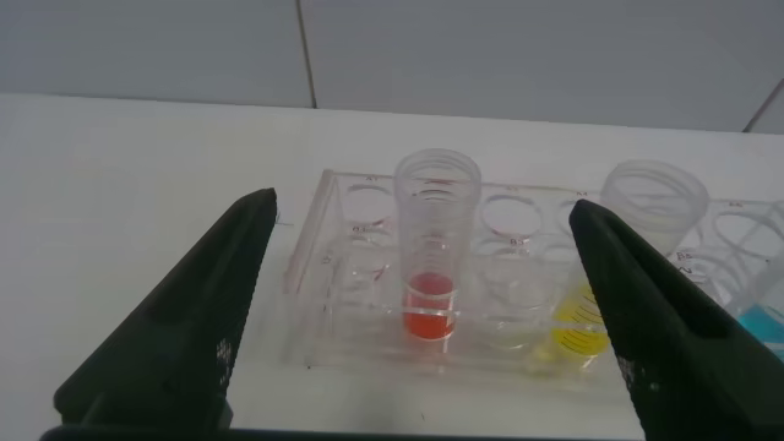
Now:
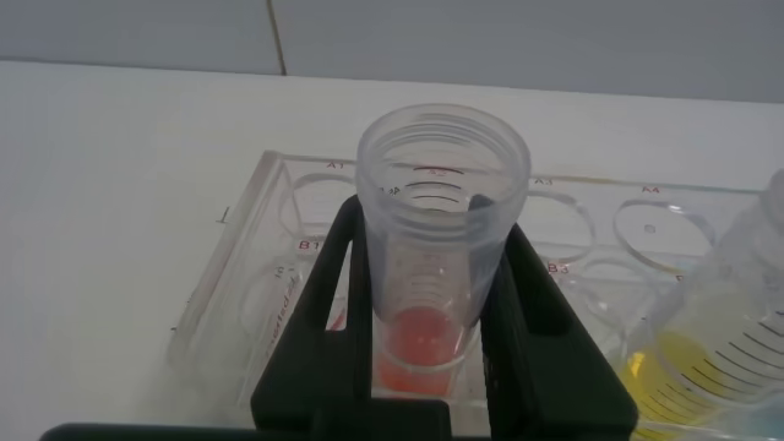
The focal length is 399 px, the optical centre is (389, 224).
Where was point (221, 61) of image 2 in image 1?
[260, 98]
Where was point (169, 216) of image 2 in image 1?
hidden
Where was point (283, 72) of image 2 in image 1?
[314, 105]
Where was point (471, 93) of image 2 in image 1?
[462, 124]
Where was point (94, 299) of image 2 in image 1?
hidden
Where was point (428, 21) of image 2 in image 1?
[428, 68]
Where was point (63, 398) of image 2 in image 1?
hidden
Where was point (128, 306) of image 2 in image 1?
hidden
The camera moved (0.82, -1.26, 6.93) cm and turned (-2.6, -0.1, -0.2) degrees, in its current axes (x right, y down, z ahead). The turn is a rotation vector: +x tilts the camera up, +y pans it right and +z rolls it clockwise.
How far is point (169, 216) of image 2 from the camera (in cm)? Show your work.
Same point in image 1: hidden, so can't triangulate
Depth by eye ≈ 22.1 cm
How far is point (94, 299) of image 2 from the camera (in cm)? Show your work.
Same point in image 1: hidden, so can't triangulate
Depth by eye ≈ 18.8 cm
